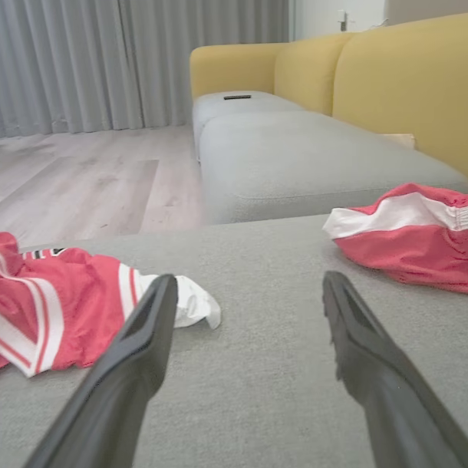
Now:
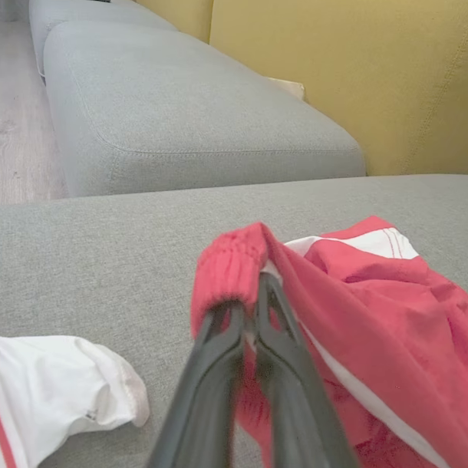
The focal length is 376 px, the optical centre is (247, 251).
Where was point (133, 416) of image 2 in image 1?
[207, 316]
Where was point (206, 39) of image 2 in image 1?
[329, 113]
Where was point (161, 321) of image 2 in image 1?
[239, 282]
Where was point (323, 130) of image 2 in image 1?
[425, 169]
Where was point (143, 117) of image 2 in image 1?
[261, 174]
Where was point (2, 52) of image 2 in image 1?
[173, 148]
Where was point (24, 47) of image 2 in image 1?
[189, 143]
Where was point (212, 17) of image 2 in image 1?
[333, 93]
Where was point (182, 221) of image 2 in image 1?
[271, 232]
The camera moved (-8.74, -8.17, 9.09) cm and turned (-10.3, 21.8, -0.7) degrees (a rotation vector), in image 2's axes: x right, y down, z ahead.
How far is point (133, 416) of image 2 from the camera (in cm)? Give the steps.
In image 1: (207, 316)
Lens distortion: small
With the camera's turn undone = (207, 316) rotated by (10.3, -21.8, 0.7) degrees = (49, 249)
Disparity in y = 249 - 416 = -167 px
Pixels from centre = 249 - 251 = -2 px
Depth = (focal length * move down - pixels from centre * move ahead) / disparity = (376 * (-8.17) - (-2) * 9.09) / (-167) = (-3071.92 - (-18.18)) / (-167) = -3053.74 / (-167) = 18.3 cm
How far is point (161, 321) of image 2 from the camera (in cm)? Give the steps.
In image 1: (239, 282)
Lens distortion: small
With the camera's turn undone = (239, 282) rotated by (10.3, -21.8, 0.7) degrees = (87, 212)
Disparity in y = 212 - 321 = -109 px
Pixels from centre = 212 - 251 = -39 px
Depth = (focal length * move down - pixels from centre * move ahead) / disparity = (376 * (-8.17) - (-39) * 9.09) / (-109) = (-3071.92 - (-354.51)) / (-109) = -2717.41 / (-109) = 24.9 cm
